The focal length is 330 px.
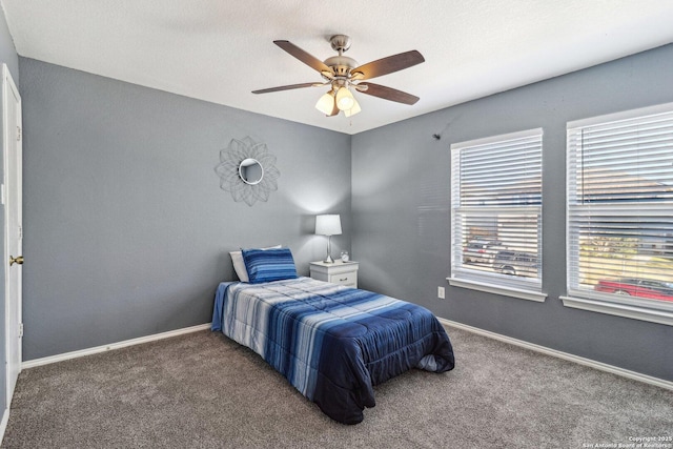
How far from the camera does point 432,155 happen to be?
3895 millimetres

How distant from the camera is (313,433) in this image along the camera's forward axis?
187 cm

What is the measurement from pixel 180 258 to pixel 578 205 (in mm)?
3791

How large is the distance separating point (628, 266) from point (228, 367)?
10.8ft

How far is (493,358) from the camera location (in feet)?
9.33

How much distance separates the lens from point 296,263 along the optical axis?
438 cm

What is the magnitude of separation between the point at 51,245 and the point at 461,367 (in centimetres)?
356

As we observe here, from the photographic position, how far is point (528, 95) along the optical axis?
3082 millimetres

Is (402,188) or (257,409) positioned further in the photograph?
(402,188)

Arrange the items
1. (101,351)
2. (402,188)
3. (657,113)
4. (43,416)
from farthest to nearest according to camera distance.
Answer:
(402,188), (101,351), (657,113), (43,416)

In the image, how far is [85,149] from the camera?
9.45ft

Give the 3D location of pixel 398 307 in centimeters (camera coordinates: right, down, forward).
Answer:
(50, 67, 264)

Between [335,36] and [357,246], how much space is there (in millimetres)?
3142

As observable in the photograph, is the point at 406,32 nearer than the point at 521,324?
Yes

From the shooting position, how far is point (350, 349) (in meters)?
2.02

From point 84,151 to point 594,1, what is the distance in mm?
3929

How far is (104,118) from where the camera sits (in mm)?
2973

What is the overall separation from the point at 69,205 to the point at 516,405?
380cm

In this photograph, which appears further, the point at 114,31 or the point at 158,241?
the point at 158,241

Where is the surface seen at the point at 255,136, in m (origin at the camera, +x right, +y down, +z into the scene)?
(-0.99, -1.07, 3.95)

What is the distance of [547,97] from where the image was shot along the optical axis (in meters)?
2.96

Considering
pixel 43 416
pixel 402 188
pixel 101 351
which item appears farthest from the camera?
pixel 402 188

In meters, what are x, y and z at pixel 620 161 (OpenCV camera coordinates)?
(2.25, -0.50, 2.57)
